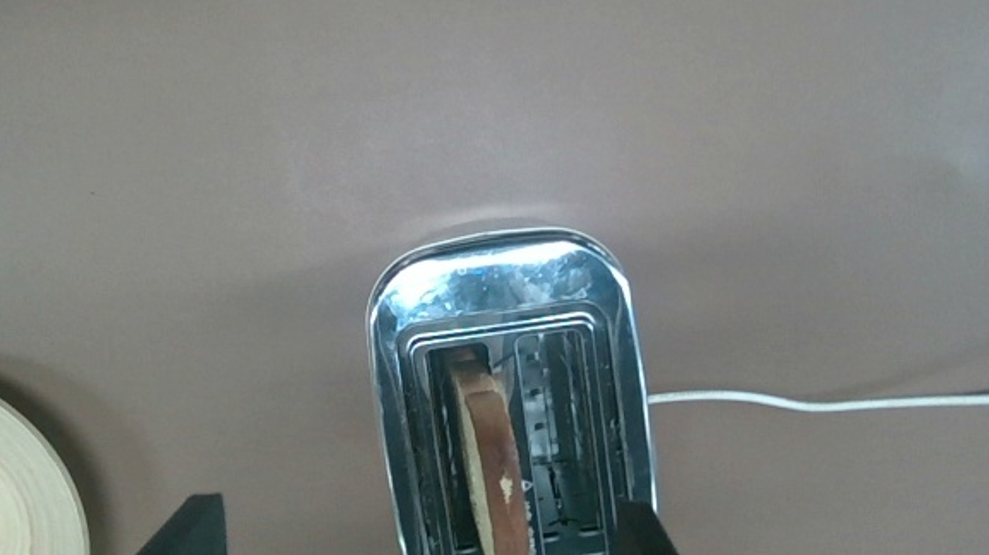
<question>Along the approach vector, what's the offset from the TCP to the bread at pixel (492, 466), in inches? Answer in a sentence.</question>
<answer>For the fingertips to be even with the bread at pixel (492, 466), the arm must advance 6.1 in.</answer>
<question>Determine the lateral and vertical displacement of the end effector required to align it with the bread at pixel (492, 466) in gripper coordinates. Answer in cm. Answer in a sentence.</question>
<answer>The alignment correction needed for the bread at pixel (492, 466) in gripper coordinates is 2.2 cm to the right and 5.3 cm down.</answer>
